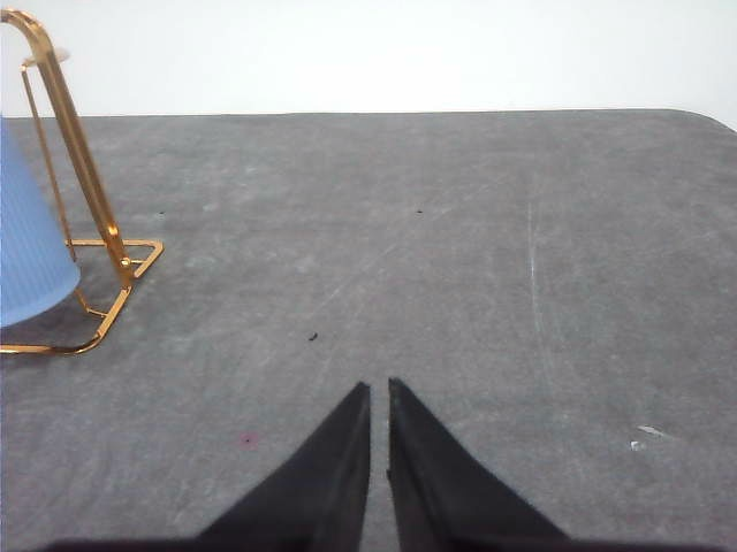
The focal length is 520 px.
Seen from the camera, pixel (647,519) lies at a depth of 0.214m.
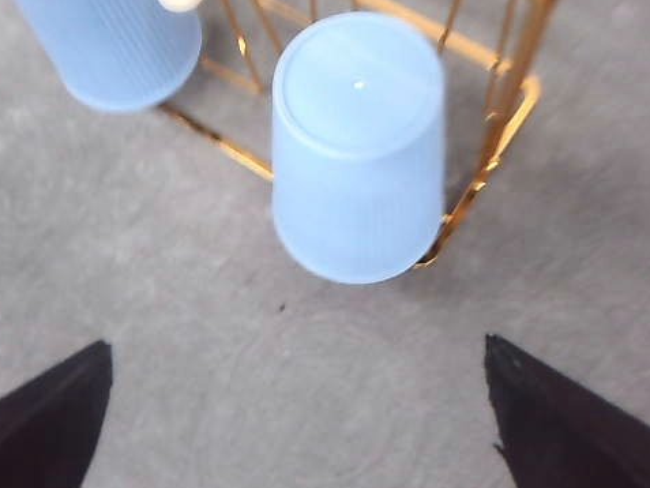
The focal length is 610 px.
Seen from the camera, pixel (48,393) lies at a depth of 0.098m.
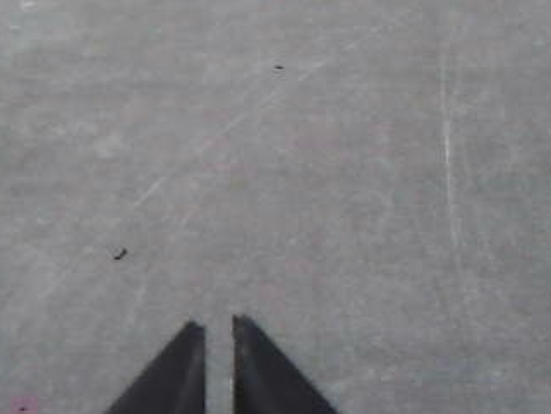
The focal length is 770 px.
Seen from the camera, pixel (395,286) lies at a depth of 0.300m.
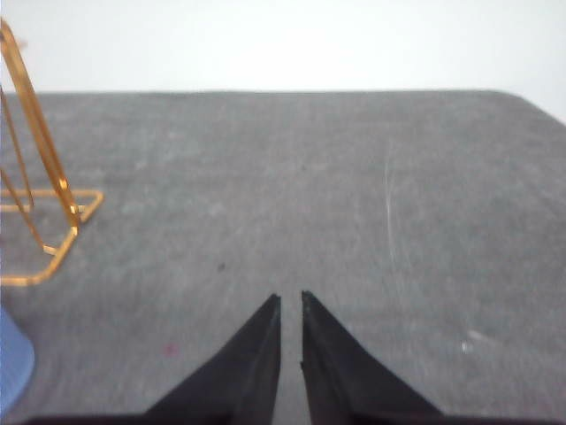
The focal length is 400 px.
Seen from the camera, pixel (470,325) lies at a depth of 0.263m.
